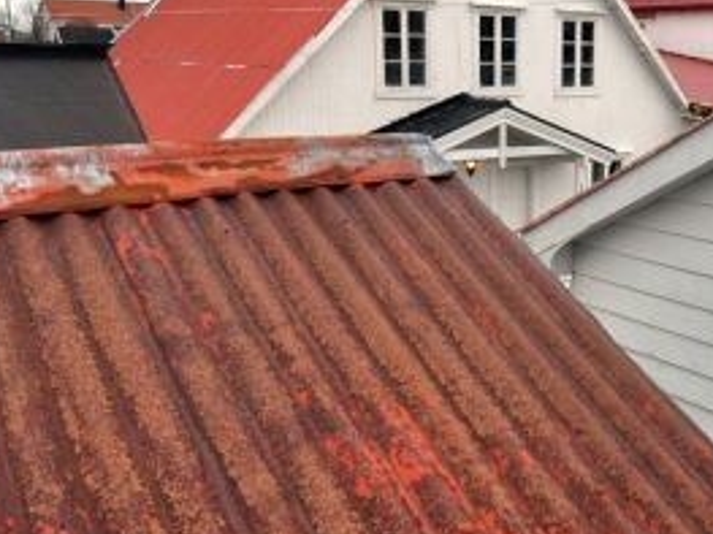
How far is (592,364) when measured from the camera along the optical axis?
2.49 meters

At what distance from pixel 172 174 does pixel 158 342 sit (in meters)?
0.65

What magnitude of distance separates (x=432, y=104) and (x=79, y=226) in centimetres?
1374

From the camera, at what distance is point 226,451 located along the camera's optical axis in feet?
6.66

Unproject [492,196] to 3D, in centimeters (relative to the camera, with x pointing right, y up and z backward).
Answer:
(222, 115, -1613)

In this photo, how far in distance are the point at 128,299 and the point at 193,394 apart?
329 mm

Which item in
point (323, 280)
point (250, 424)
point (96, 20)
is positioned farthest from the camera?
point (96, 20)

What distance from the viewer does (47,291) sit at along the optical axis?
2.34 meters

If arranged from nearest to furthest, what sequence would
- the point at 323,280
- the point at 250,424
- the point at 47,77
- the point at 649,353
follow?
1. the point at 250,424
2. the point at 323,280
3. the point at 649,353
4. the point at 47,77

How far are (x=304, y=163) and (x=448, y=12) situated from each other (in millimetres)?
13544

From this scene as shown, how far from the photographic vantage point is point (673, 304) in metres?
5.40

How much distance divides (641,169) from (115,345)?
380 centimetres

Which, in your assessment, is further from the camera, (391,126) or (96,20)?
(96,20)

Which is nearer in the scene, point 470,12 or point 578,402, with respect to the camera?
point 578,402

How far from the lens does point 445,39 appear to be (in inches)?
629

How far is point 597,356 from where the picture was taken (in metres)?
2.54

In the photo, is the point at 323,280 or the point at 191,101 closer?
the point at 323,280

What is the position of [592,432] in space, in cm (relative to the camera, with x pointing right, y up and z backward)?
(55, -39, -226)

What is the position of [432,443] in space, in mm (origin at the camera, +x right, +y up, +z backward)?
(166, -379, -2137)

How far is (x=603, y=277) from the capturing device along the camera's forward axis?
5969 millimetres

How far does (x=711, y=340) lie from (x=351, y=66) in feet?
35.0

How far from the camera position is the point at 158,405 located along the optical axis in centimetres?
211

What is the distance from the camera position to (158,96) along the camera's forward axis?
54.3ft
